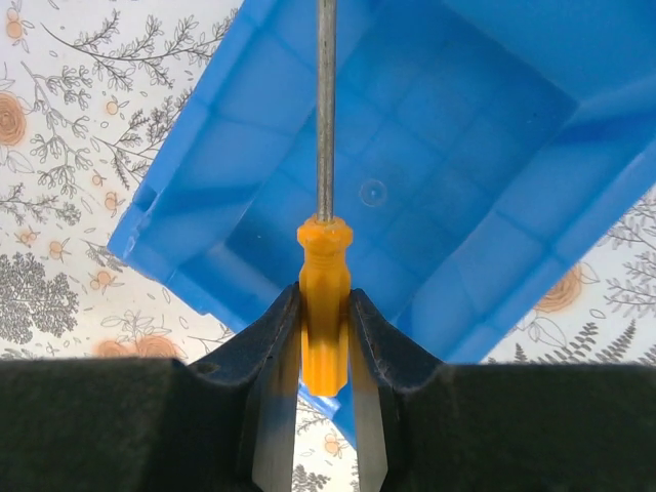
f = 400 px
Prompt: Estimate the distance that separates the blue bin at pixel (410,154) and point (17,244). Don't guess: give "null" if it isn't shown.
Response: 32.3cm.

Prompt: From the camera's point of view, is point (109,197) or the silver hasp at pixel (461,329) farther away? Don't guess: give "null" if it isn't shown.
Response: null

